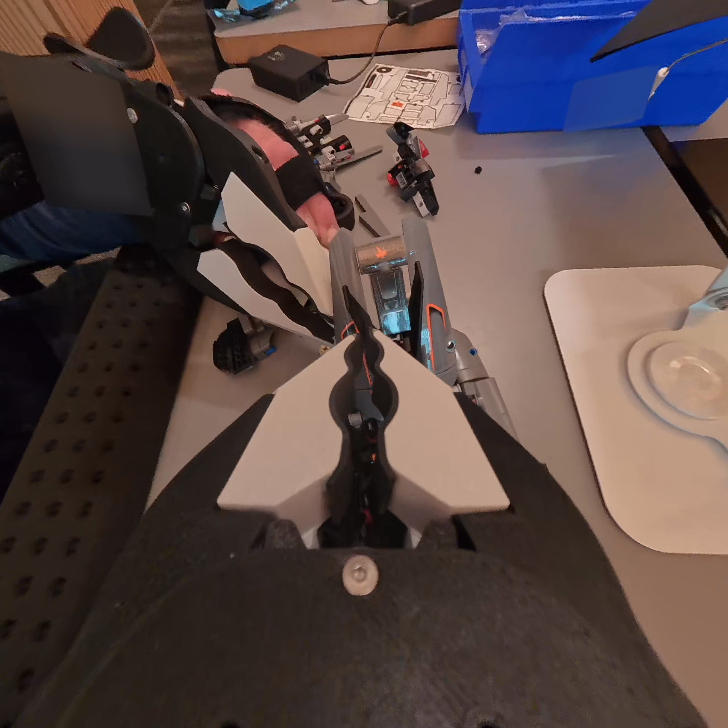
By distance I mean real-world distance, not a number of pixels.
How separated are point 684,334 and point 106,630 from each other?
0.365 meters

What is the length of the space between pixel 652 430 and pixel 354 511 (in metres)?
0.223

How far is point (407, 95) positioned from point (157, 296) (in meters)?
0.437

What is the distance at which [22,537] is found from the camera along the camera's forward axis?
203 millimetres

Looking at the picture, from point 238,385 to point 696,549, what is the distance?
0.337 metres

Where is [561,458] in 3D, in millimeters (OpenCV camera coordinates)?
(143, 68, 221)

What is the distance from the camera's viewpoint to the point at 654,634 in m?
0.176

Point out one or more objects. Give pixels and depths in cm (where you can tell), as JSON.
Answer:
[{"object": "blue bin", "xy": [571, 79]}, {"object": "sticker sheet", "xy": [405, 94], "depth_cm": 43.8}, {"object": "thin black panel", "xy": [356, 311], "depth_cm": 15.0}, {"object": "grey lego car model", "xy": [431, 327], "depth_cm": 15.3}]

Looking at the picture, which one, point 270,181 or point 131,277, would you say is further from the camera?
point 131,277

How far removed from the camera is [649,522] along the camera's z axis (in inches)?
7.79

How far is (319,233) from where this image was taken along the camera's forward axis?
0.188m

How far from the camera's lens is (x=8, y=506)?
213 mm

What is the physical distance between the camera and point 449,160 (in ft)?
1.219

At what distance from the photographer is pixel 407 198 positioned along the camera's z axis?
0.331 m

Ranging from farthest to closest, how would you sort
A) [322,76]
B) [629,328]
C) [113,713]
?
1. [322,76]
2. [629,328]
3. [113,713]

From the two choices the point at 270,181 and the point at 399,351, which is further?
the point at 270,181

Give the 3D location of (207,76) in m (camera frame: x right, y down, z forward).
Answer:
(-1.024, -1.876, 1.995)

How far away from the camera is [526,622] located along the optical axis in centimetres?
4.5
